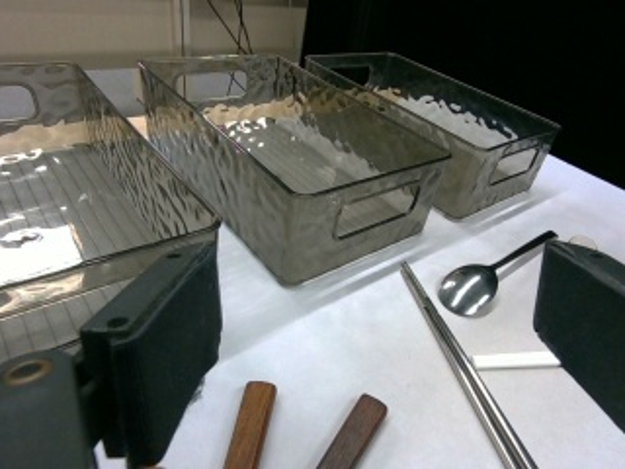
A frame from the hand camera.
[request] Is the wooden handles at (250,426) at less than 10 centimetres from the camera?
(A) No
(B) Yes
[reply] (A)
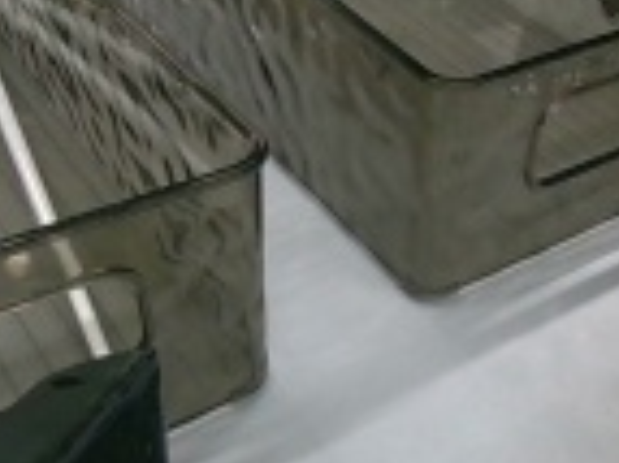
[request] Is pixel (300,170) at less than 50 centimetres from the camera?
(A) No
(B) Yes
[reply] (B)
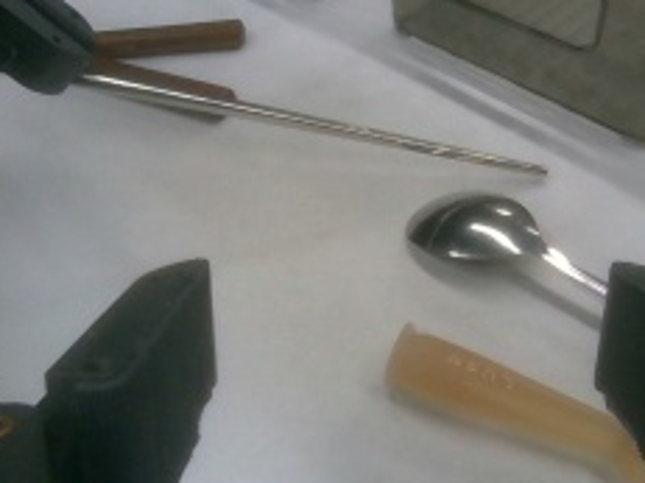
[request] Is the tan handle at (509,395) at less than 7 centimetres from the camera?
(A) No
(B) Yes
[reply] (A)
